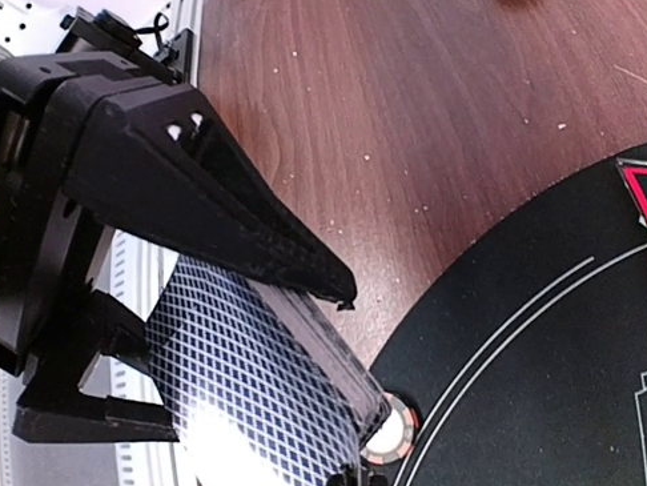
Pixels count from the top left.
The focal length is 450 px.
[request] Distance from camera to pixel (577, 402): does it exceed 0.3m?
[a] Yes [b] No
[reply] b
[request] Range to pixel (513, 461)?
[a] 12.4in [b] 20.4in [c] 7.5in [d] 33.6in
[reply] c
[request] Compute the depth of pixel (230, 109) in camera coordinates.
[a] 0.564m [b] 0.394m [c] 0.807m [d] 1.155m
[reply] b
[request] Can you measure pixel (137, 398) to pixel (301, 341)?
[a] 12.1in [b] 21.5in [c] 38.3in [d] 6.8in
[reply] a
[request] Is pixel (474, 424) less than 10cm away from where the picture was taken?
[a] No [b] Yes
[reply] a
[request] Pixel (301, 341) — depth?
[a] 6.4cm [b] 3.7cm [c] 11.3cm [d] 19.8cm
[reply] c
